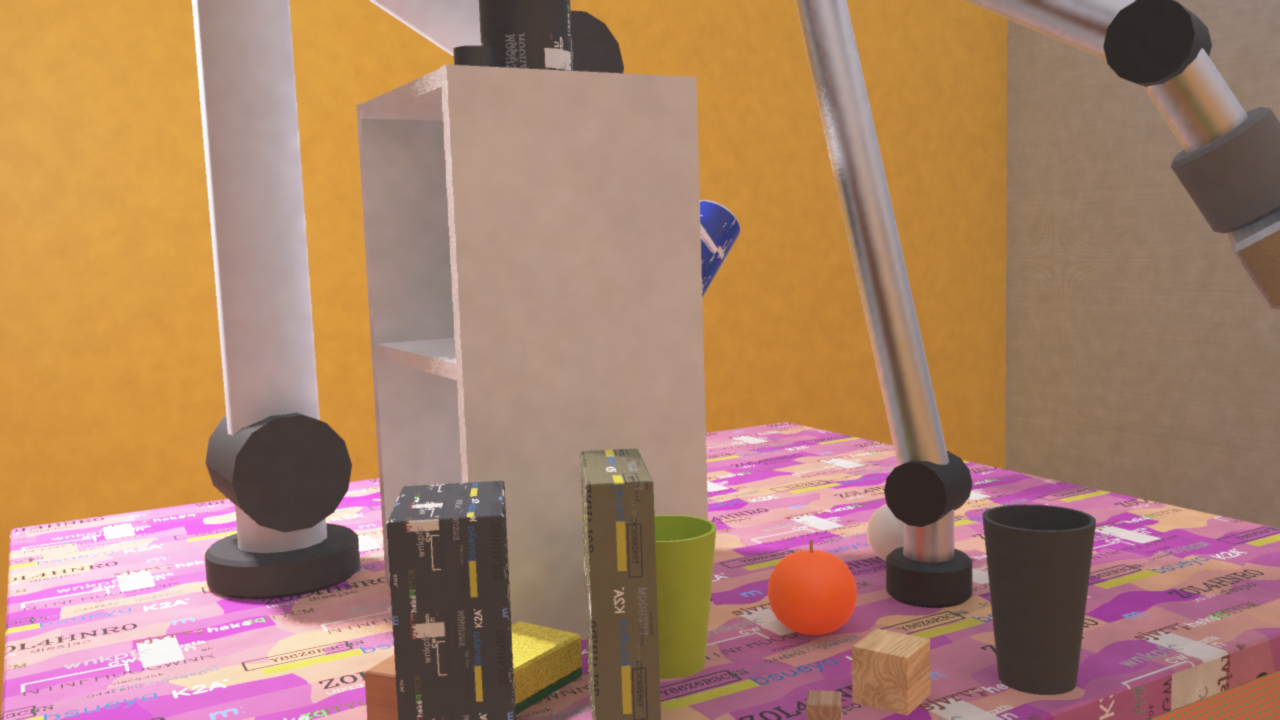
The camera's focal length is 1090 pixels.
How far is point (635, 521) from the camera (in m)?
0.629
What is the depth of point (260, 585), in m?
0.964
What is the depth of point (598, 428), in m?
0.839
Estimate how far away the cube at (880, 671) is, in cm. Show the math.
Real span ≈ 5.0 cm
Edge pixels: (852, 671), (929, 671)
Span in the image = 929 − 852 = 77 px
Distance = focal length × real span ÷ span in the image = 1090 × 5.0 ÷ 77 = 70.8 cm
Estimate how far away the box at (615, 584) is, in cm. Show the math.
Real span ≈ 4.1 cm
Edge pixels: (585, 586), (656, 583)
Span in the image = √((656 − 585)² + (586 − 583)²) = 71 px
Distance = focal length × real span ÷ span in the image = 1090 × 4.1 ÷ 71 = 62.9 cm
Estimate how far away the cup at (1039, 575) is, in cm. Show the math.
Real span ≈ 12.7 cm
Edge pixels: (1039, 505), (1039, 694)
Span in the image = 694 − 505 = 189 px
Distance = focal length × real span ÷ span in the image = 1090 × 12.7 ÷ 189 = 73.2 cm
